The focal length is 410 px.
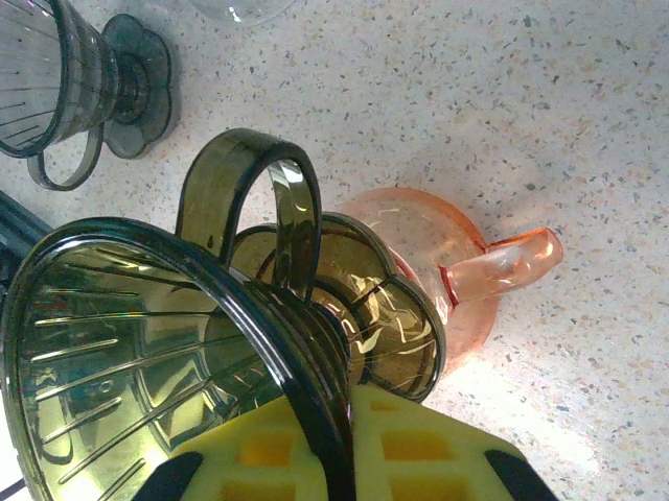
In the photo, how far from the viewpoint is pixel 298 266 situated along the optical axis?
0.367 ft

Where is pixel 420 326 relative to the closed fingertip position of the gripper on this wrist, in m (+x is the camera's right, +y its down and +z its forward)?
(0.026, -0.011, 0.040)

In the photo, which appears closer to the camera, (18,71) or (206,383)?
(206,383)

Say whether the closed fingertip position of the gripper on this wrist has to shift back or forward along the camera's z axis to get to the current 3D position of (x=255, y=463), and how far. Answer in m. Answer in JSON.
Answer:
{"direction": "back", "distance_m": 0.033}

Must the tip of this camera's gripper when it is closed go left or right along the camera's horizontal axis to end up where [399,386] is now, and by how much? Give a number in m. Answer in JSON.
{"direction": "right", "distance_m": 0.020}

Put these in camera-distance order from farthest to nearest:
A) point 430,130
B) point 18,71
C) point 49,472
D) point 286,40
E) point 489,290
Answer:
point 18,71 → point 286,40 → point 430,130 → point 489,290 → point 49,472

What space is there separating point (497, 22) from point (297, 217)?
6.07 inches

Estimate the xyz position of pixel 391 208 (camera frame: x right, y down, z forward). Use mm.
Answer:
(30, -25, 219)

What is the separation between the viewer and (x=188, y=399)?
0.133 m

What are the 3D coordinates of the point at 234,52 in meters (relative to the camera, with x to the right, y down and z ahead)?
(-0.064, -0.128, 0.257)

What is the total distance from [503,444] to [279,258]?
7.0 centimetres

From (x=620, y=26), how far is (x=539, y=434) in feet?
0.632

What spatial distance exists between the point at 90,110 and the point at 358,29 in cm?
16.1

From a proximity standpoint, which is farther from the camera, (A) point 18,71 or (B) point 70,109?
(A) point 18,71

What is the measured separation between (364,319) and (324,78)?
0.156 m

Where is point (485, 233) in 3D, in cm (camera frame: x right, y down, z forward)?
(7.5, -1.1, 20.6)

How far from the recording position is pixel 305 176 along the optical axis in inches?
3.93

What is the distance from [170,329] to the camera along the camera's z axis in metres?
0.126

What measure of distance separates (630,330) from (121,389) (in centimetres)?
20.8

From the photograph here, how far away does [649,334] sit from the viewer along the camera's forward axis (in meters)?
0.181

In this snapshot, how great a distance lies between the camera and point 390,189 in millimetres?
224

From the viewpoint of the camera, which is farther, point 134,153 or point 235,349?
point 134,153

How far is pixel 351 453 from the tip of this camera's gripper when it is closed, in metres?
0.028

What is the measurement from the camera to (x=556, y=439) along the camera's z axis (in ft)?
0.672

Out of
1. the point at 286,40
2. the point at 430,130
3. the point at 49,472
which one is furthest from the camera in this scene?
the point at 286,40

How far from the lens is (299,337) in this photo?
6.9 cm

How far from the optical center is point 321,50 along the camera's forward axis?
0.231 m
